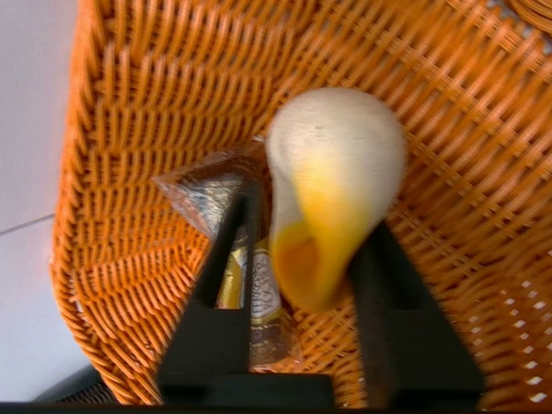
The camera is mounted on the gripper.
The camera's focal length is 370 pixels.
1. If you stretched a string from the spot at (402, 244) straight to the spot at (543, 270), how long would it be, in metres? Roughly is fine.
0.05
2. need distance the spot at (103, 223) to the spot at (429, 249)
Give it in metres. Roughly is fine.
0.17
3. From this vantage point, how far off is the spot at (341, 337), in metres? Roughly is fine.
0.21
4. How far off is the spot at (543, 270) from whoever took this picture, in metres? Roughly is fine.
0.13
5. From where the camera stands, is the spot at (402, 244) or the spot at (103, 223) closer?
spot at (402, 244)
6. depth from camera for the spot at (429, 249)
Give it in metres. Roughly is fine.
0.17
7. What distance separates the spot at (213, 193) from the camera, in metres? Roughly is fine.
0.18
